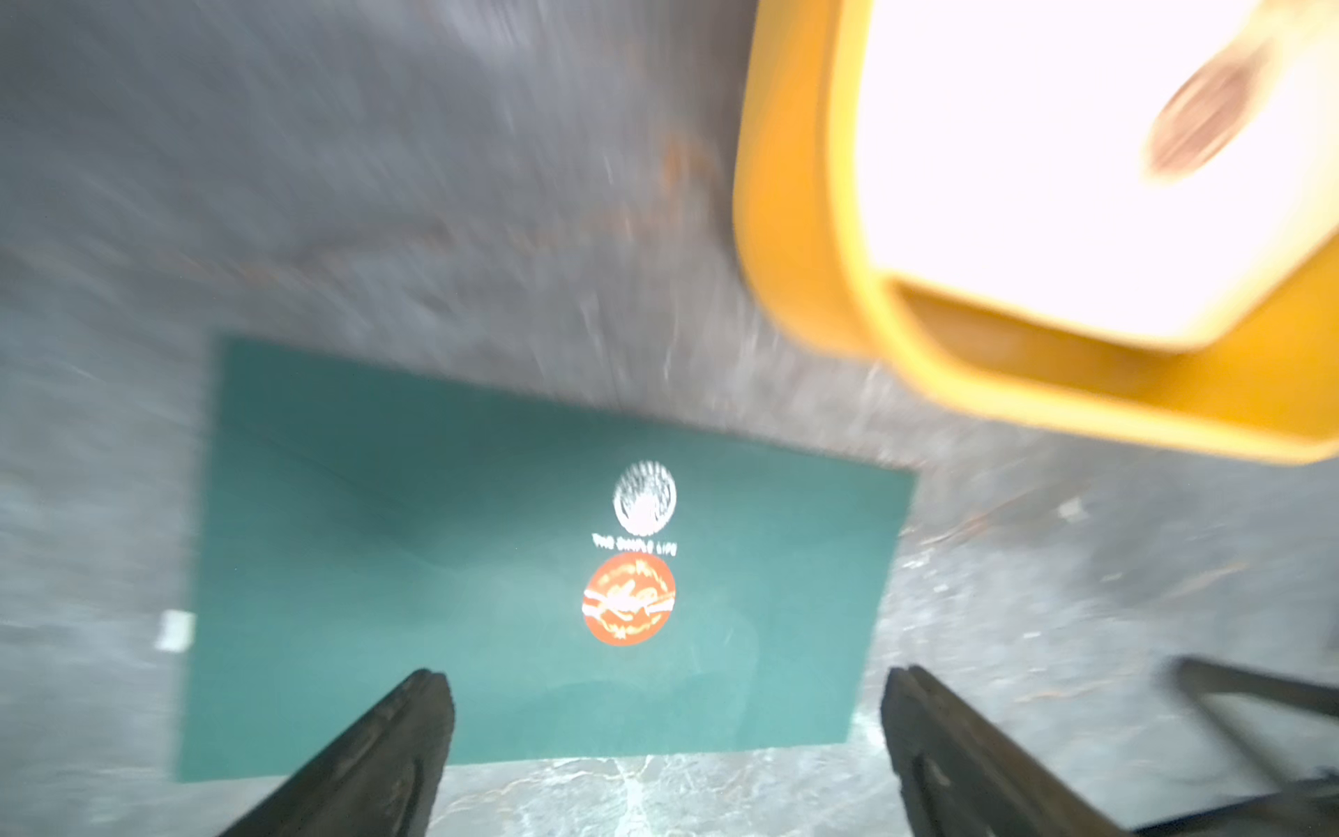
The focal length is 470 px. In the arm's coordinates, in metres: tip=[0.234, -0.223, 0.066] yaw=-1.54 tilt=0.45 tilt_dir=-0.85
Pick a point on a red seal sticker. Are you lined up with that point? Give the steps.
Red seal sticker: at (630, 591)
Going straight down, the gripper lands at: (601, 554)
Error right in the picture ≈ 0.010 m
Error up in the picture ≈ -0.014 m
Picture right, in the arm's axes = (cos(yaw), sin(yaw)) = (cos(-1.54), sin(-1.54)) = (0.031, -1.000)
Picture up, in the arm's axes = (-sin(yaw), cos(yaw)) = (1.000, 0.031)
Move = error right × picture right + error up × picture up = 0.010 × (0.031, -1.000) + (-0.014) × (1.000, 0.031) = (-0.014, -0.010) m
Goal = tip + move = (0.234, -0.223) + (-0.014, -0.010) = (0.220, -0.233) m
Length of the move = √((-0.014)² + (-0.010)²) = 0.017 m
Lined up (within 0.02 m)? 0.017 < 0.02, so yes
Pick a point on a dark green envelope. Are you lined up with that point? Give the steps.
Dark green envelope: at (406, 501)
Going straight down, the gripper lands at: (601, 554)
Error right in the picture ≈ -0.053 m
Error up in the picture ≈ 0.023 m
Picture right, in the arm's axes = (cos(yaw), sin(yaw)) = (cos(-1.54), sin(-1.54)) = (0.031, -1.000)
Picture up, in the arm's axes = (-sin(yaw), cos(yaw)) = (1.000, 0.031)
Move = error right × picture right + error up × picture up = -0.053 × (0.031, -1.000) + 0.023 × (1.000, 0.031) = (0.021, 0.054) m
Goal = tip + move = (0.234, -0.223) + (0.021, 0.054) = (0.255, -0.169) m
Length of the move = √(0.021² + 0.054²) = 0.058 m
Lined up (within 0.02 m)? 0.058 ≥ 0.02, so no
